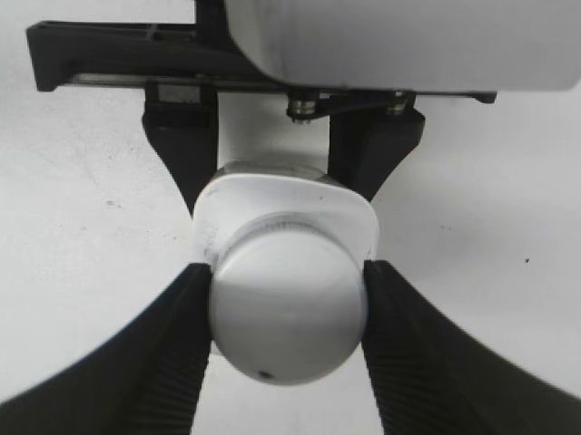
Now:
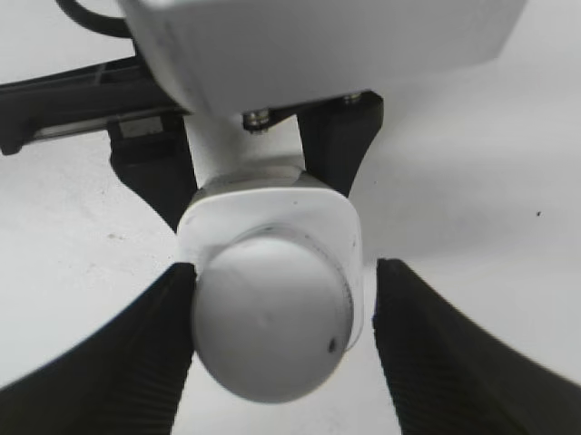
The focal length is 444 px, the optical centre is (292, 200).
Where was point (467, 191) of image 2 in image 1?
[468, 225]
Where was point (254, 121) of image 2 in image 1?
[299, 110]
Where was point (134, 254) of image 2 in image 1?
[130, 225]
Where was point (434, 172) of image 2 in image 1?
[441, 200]
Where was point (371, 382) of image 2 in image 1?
[342, 398]
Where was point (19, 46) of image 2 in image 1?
out of view
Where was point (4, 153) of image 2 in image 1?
[39, 89]
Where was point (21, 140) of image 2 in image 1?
[58, 80]
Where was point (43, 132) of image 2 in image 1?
[81, 77]
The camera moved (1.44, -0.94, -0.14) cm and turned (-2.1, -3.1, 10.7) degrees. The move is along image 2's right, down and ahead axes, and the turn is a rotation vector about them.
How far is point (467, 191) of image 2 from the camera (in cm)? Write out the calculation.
Same point in image 1: (468, 225)
Lens distortion: small
Without the rotation = (468, 225) rotated by (2.1, 3.1, -10.7) degrees = (496, 173)
Disparity in x = 496 - 467 = 29 px
Pixels from centre = 496 - 292 = 204 px
Depth = (focal length * move right - pixels from centre * move ahead) / disparity = (444 * 1.44 - 204 * (-0.14)) / 29 = (639.36 - (-28.56)) / 29 = 667.92 / 29 = 23.0 cm
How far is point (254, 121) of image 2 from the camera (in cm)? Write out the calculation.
Same point in image 1: (299, 110)
Lens distortion: small
Without the rotation = (299, 110) rotated by (2.1, 3.1, -10.7) degrees = (305, 91)
Disparity in x = 305 - 254 = 51 px
Pixels from centre = 305 - 292 = 13 px
Depth = (focal length * move right - pixels from centre * move ahead) / disparity = (444 * 1.44 - 13 * (-0.14)) / 51 = (639.36 - (-1.82)) / 51 = 641.18 / 51 = 12.6 cm
